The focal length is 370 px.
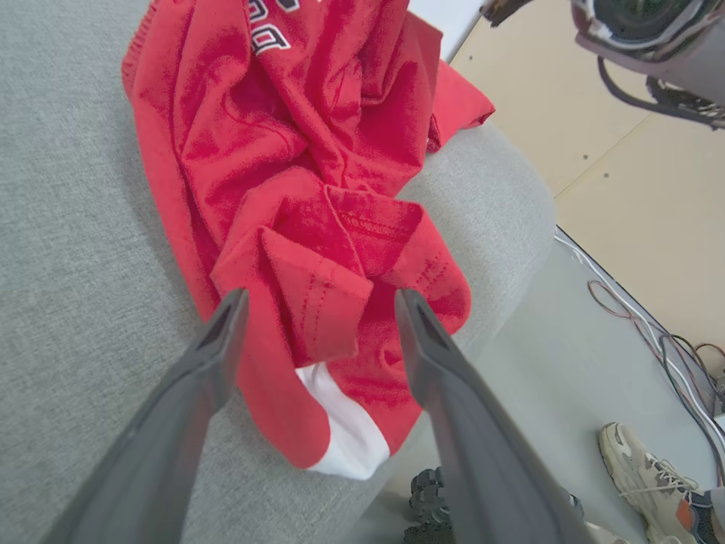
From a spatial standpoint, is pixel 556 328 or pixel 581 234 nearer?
pixel 556 328

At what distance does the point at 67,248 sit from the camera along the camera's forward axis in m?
0.119

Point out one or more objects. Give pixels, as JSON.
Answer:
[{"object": "folded hem", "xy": [288, 287]}]

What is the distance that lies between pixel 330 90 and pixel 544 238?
12.86 inches

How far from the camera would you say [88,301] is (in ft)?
0.383

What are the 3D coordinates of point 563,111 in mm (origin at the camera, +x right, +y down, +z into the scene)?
(588, -473, 1131)

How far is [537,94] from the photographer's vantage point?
3.822ft

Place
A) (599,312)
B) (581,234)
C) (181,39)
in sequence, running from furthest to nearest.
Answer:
(581,234), (599,312), (181,39)

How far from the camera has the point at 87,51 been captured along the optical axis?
0.170 meters

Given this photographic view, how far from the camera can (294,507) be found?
135 millimetres

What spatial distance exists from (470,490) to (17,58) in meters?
0.239

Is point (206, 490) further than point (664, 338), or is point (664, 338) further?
point (664, 338)

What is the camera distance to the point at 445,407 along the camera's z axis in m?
0.072

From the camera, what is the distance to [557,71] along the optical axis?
3.640ft

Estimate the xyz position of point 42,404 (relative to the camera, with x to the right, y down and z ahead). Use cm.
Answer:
(-9.5, 4.0, 9.8)

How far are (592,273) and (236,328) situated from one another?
128.8 cm

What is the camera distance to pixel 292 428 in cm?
12.8

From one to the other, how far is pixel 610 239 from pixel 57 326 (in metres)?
1.369
